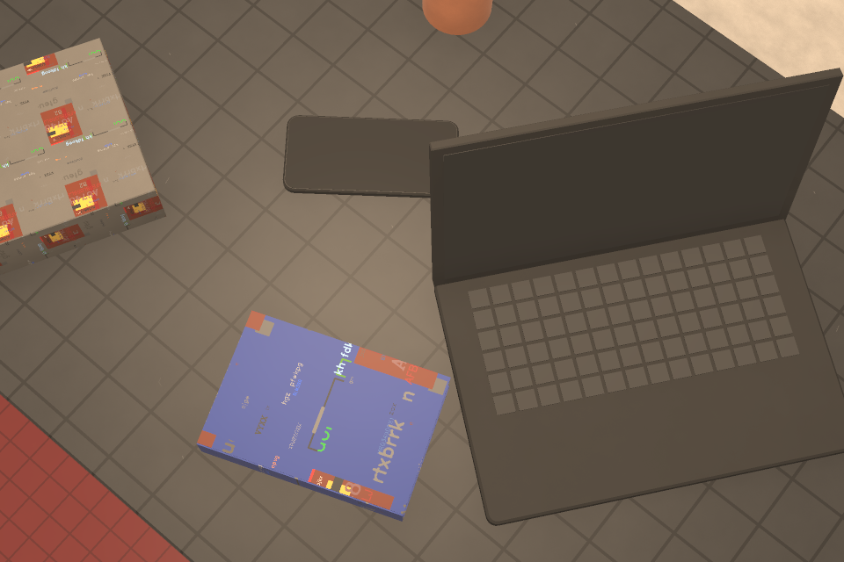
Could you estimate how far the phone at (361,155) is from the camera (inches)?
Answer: Approx. 45 inches.
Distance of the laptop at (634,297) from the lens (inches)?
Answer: Approx. 43 inches.
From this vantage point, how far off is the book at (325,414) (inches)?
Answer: Approx. 41 inches.
